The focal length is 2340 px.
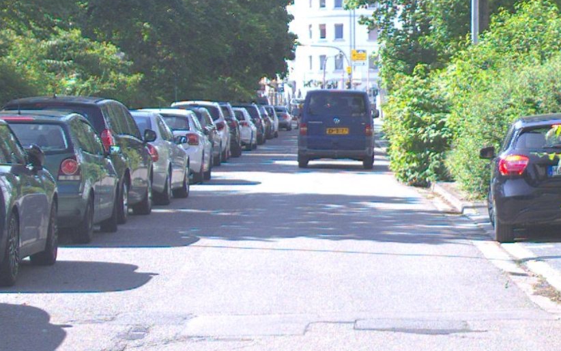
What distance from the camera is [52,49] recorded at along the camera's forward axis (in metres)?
43.1

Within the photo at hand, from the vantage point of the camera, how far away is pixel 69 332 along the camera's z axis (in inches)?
622

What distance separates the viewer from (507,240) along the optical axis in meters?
27.5

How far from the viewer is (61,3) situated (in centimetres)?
3562

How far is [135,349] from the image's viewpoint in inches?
588

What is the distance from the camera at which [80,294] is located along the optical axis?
62.5ft

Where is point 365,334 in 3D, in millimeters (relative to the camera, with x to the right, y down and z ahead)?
(569, 1059, 15697)

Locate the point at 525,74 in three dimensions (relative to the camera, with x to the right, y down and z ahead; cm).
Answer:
(380, -155, 3617)

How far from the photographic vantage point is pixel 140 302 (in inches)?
715

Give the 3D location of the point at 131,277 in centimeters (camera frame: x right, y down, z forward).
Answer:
(-131, 88, 2057)

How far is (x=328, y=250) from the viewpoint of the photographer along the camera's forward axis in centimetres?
2472

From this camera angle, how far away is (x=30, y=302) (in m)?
18.2
